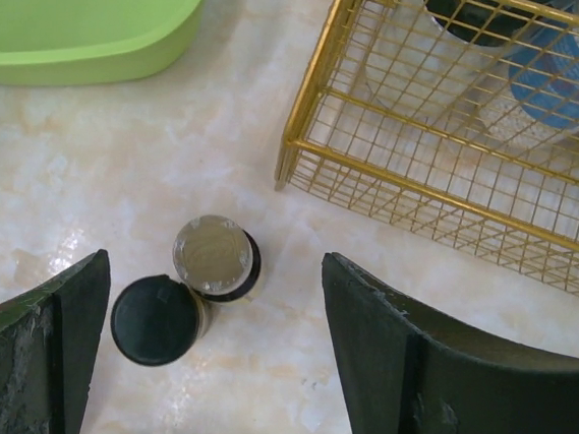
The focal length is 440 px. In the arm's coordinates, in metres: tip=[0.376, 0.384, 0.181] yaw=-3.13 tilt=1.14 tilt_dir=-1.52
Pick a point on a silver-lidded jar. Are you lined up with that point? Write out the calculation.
Silver-lidded jar: pixel (216, 250)
Spot straight below the gripper: (217, 265)
Gap right in the image ≈ -0.001 m
Gap up in the image ≈ 0.006 m
Image right, in the arm's axes = (cos(yaw), sin(yaw)) = (cos(-3.13), sin(-3.13)) = (-1.000, -0.012)
Image up, in the arm's axes = (-sin(yaw), cos(yaw)) = (0.012, -1.000)
Move = gap right × image right + gap up × image up = -0.001 × (-1.000, -0.012) + 0.006 × (0.012, -1.000) = (0.001, -0.006) m
Goal = tip + move = (0.376, 0.384) + (0.001, -0.006) = (0.377, 0.378) m
Length of the move = √(0.001² + (-0.006)²) = 0.006 m
Lined up (within 0.02 m)? 0.006 < 0.02, so yes
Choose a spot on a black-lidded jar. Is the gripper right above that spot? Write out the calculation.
Black-lidded jar: pixel (159, 316)
Spot straight below the gripper: (217, 265)
Gap right in the image ≈ -0.031 m
Gap up in the image ≈ -0.017 m
Image right, in the arm's axes = (cos(yaw), sin(yaw)) = (cos(-3.13), sin(-3.13)) = (-1.000, -0.012)
Image up, in the arm's axes = (-sin(yaw), cos(yaw)) = (0.012, -1.000)
Move = gap right × image right + gap up × image up = -0.031 × (-1.000, -0.012) + (-0.017) × (0.012, -1.000) = (0.031, 0.017) m
Goal = tip + move = (0.376, 0.384) + (0.031, 0.017) = (0.407, 0.401) m
Length of the move = √(0.031² + 0.017²) = 0.035 m
Lined up (within 0.02 m)? 0.035 ≥ 0.02, so no
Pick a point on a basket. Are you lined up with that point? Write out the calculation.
Basket: pixel (539, 206)
Spot straight below the gripper: (217, 265)
Gap right in the image ≈ 0.208 m
Gap up in the image ≈ 0.059 m
Image right, in the arm's axes = (cos(yaw), sin(yaw)) = (cos(-3.13), sin(-3.13)) = (-1.000, -0.012)
Image up, in the arm's axes = (-sin(yaw), cos(yaw)) = (0.012, -1.000)
Move = gap right × image right + gap up × image up = 0.208 × (-1.000, -0.012) + 0.059 × (0.012, -1.000) = (-0.207, -0.061) m
Goal = tip + move = (0.376, 0.384) + (-0.207, -0.061) = (0.169, 0.323) m
Length of the move = √((-0.207)² + (-0.061)²) = 0.216 m
Lined up (within 0.02 m)? 0.216 ≥ 0.02, so no
